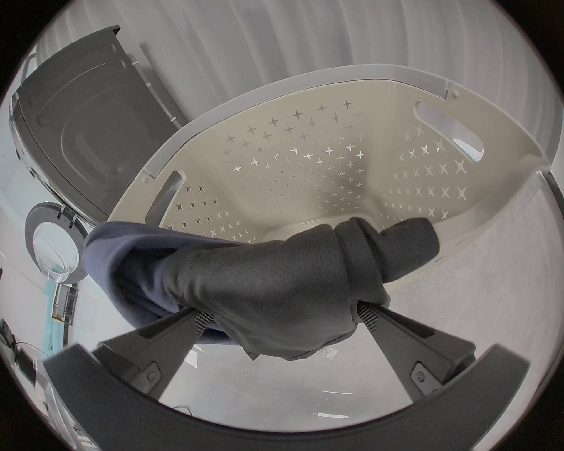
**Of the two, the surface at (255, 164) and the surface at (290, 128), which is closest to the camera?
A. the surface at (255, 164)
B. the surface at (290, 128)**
B. the surface at (290, 128)

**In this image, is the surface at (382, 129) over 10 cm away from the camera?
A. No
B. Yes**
B. Yes

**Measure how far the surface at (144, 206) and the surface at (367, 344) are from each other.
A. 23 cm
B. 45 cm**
B. 45 cm

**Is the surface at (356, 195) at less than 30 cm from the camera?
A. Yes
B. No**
B. No

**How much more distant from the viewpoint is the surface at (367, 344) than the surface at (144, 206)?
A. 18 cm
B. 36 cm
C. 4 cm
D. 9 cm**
D. 9 cm

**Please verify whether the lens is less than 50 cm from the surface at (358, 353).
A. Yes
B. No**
A. Yes

